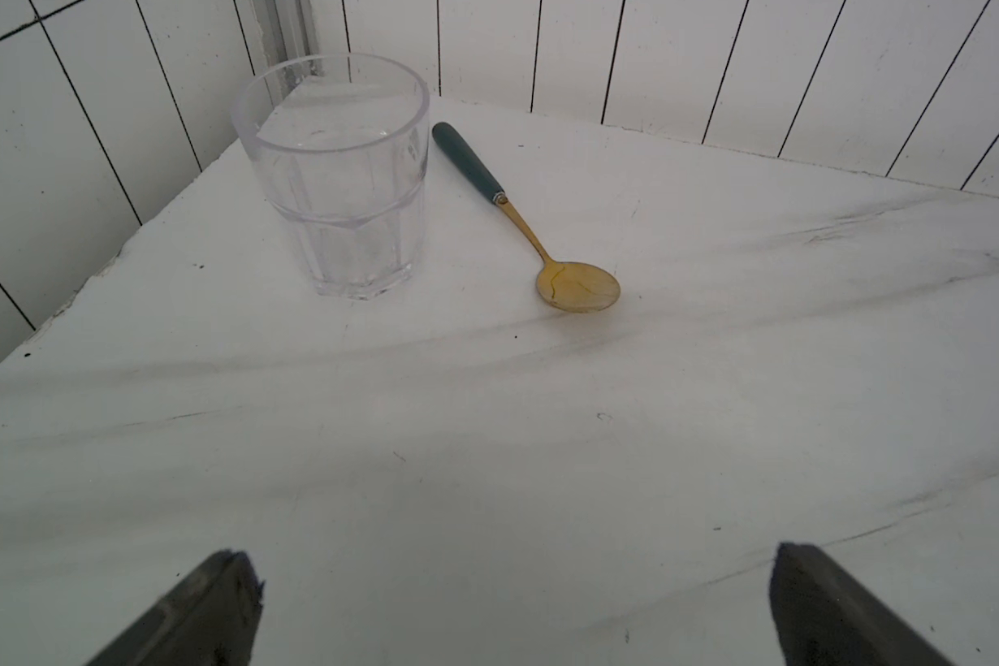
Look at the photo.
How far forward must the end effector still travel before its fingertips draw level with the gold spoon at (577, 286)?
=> 17.9 cm ahead.
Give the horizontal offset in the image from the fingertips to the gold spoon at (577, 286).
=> Something like 4.3 cm to the right.
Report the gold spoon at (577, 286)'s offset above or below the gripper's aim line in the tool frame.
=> Move 4.9 cm down.
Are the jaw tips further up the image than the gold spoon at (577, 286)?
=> No.
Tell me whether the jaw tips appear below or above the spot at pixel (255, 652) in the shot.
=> The jaw tips appear above the spot at pixel (255, 652) in the shot.
